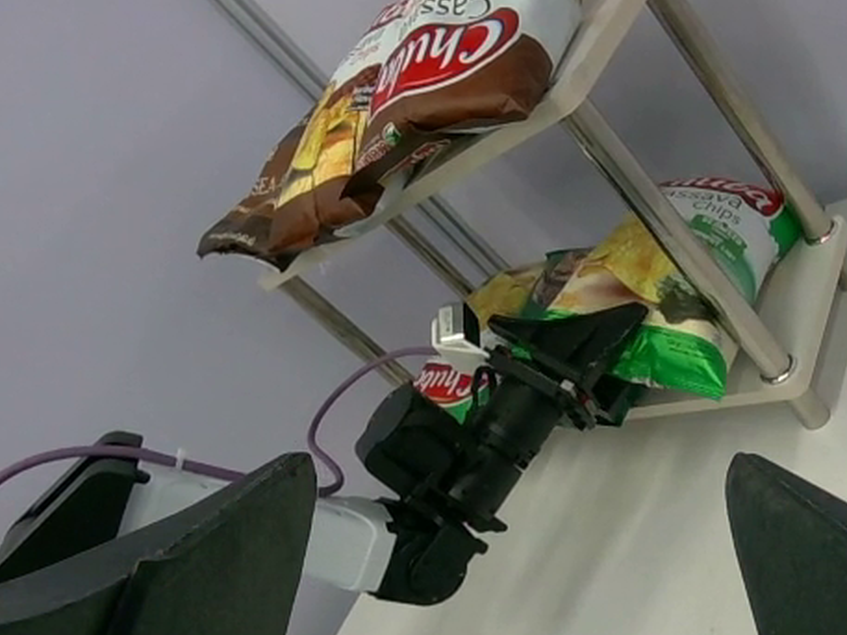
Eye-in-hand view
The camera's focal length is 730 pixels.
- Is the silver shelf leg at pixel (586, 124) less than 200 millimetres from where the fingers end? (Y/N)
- N.
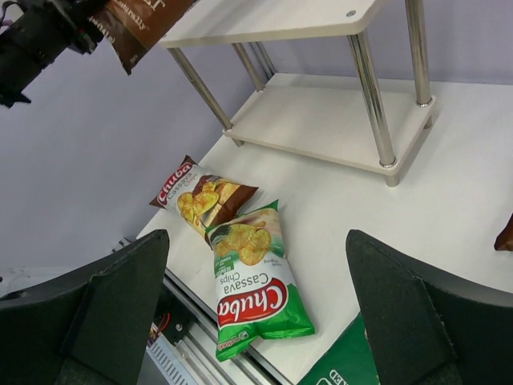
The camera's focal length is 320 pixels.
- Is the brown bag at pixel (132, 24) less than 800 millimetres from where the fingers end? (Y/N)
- Y.
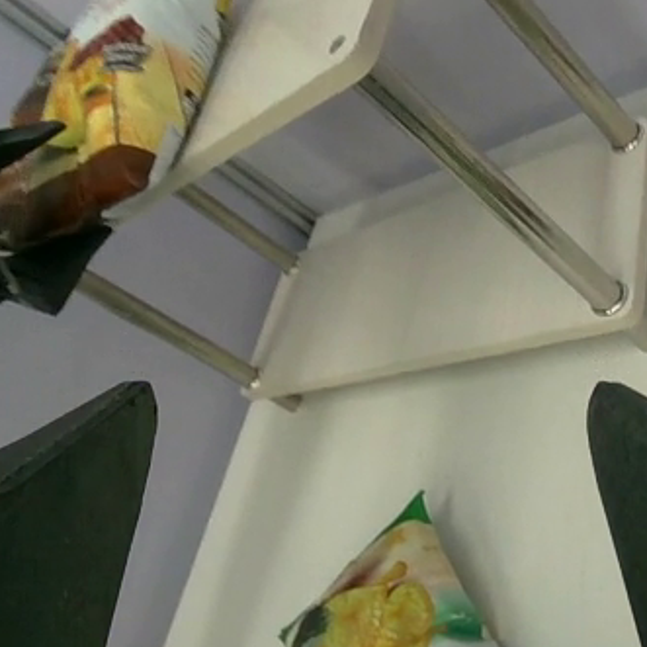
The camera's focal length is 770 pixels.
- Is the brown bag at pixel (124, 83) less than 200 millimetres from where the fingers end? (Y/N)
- N.
